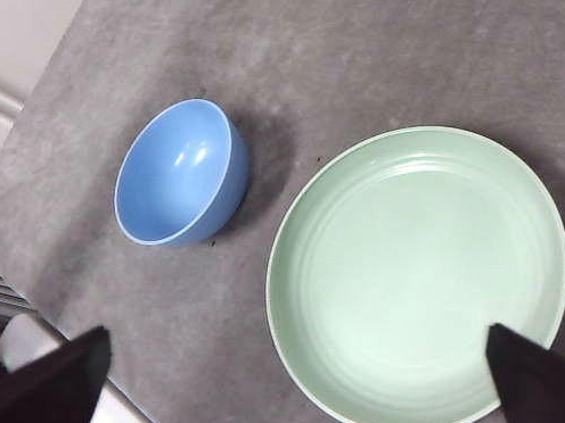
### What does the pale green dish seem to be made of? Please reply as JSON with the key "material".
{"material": "plastic"}

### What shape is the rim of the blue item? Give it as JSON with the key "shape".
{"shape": "round"}

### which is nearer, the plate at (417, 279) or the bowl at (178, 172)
plate

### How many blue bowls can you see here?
Just one

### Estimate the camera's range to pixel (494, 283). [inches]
12.3

